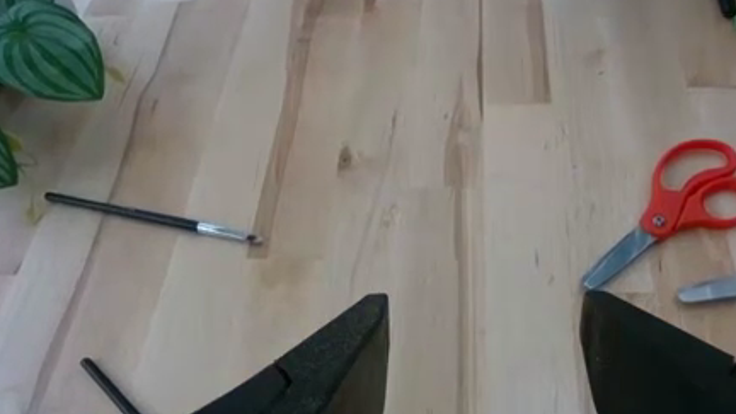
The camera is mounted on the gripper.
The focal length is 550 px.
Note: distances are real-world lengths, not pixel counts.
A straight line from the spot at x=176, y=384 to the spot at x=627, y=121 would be 11 inches long.
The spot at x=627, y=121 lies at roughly 13 inches from the camera.
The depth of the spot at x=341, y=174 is 13 inches.
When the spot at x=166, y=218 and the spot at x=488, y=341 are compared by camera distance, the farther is the spot at x=166, y=218.
